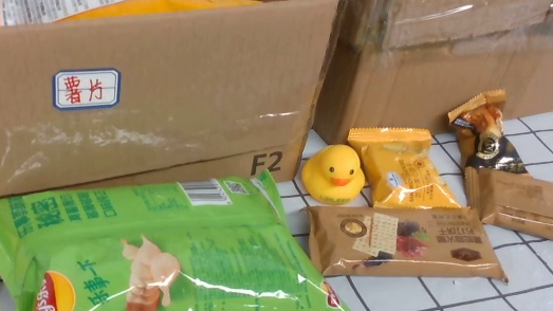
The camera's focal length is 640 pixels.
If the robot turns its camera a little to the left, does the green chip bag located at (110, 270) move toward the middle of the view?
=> Yes.
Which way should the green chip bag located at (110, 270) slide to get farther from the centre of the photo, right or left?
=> Left.
